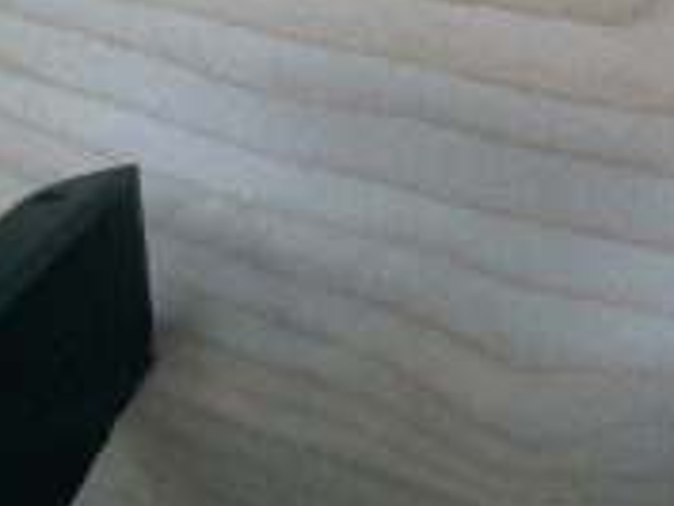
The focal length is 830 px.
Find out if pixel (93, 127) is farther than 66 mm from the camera Yep
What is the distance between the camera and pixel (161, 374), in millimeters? Roughly 102 mm
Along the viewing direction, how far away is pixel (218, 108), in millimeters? Roughly 116 mm
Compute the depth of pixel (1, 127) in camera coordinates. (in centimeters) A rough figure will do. Roughly 12 cm
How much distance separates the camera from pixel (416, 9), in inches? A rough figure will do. Roughly 5 in
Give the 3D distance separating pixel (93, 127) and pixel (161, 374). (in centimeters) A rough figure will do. Roughly 4 cm
